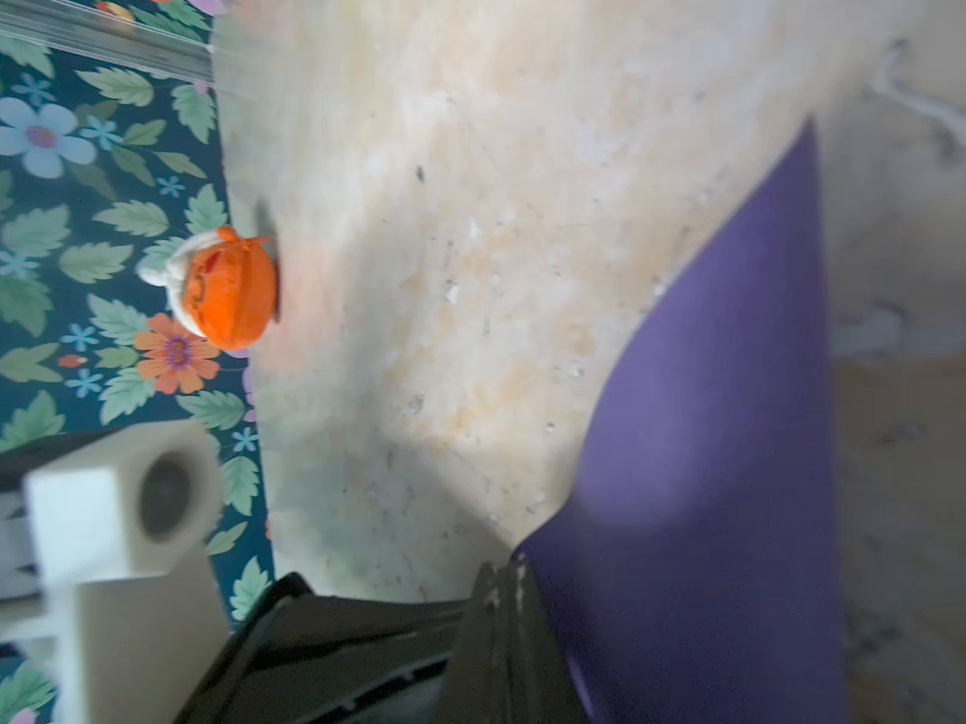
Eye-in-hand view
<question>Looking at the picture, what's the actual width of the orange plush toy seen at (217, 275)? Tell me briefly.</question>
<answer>About 9.7cm across.</answer>
